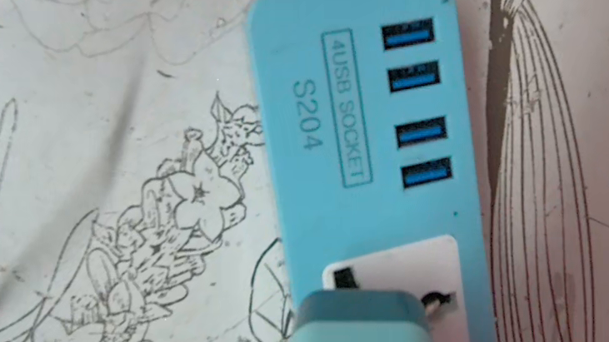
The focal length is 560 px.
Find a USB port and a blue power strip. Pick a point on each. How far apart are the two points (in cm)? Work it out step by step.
USB port: pixel (417, 73), depth: about 13.1 cm
Blue power strip: pixel (351, 38), depth: about 12.6 cm
Gap in the image plane: about 1.7 cm
Depth gap = 13.1 - 12.6 = 0.5 cm
Straight-line distance = sqrt(gap in the image plane^2 + depth gap^2) = sqrt(1.7^2 + 0.5^2) = 1.8 cm
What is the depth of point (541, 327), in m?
0.181
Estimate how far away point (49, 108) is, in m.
0.142
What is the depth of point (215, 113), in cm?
15.1
